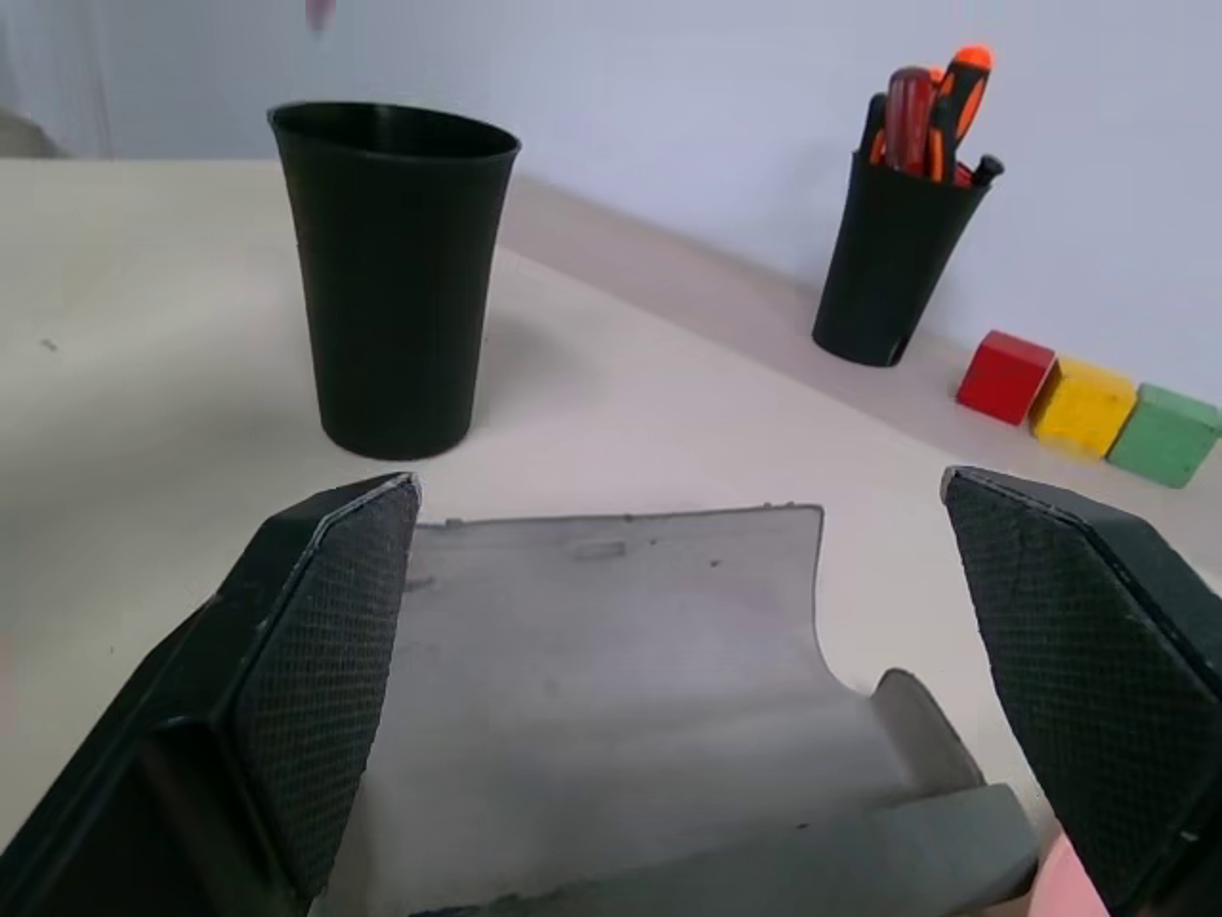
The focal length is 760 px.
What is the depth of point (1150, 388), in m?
0.417
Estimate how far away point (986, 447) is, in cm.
40.1
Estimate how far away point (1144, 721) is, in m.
0.064
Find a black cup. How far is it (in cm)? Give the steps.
Pixel: (881, 285)
Opposite edges: (871, 364), (918, 179)
Apparent size = sqrt((918 - 871)^2 + (364 - 179)^2) = 191 px
True size: about 11.5 cm
Depth = focal length * true size / apparent size = 760 * 11.5 / 191 = 45.8 cm
